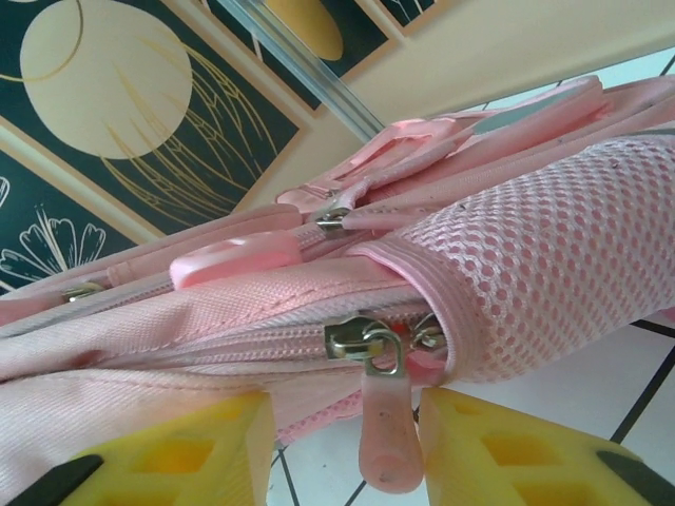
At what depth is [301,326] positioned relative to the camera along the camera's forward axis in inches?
3.68

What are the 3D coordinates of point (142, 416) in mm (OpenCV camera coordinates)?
(-44, 36, 94)

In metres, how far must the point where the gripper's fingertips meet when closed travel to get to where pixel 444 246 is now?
0.043

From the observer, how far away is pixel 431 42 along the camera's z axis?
496 mm

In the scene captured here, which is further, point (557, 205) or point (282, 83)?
point (282, 83)

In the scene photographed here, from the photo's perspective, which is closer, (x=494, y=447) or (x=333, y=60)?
(x=494, y=447)

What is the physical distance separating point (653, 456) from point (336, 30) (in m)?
0.635

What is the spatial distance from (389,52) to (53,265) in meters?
0.634

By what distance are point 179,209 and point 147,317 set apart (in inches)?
27.14

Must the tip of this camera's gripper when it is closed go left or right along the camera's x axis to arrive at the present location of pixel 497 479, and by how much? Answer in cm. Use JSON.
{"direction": "right", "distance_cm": 2.0}

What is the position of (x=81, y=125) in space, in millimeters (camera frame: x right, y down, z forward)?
(-418, -215, 676)

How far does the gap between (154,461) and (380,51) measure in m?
0.620

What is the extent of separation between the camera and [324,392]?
0.332 feet

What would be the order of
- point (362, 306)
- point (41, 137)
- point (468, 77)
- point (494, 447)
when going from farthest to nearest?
point (41, 137) → point (468, 77) → point (362, 306) → point (494, 447)

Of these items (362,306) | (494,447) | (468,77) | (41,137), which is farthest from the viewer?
(41,137)

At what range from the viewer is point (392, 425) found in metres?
0.085

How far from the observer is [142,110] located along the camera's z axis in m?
0.700

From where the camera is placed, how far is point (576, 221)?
9.5cm

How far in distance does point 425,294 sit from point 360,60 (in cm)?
64.5

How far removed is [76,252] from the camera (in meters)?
0.699

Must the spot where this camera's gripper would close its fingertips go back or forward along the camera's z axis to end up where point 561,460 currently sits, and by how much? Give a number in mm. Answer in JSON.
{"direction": "back", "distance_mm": 32}

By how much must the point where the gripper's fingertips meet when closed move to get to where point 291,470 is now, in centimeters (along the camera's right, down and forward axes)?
(-3.6, 12.4, 21.5)

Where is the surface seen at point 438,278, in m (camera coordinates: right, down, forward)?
(0.021, 0.005, 0.088)

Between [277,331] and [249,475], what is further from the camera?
[277,331]

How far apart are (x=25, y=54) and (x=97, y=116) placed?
12.7cm

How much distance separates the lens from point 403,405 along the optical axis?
0.279 ft

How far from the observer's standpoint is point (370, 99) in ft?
2.400
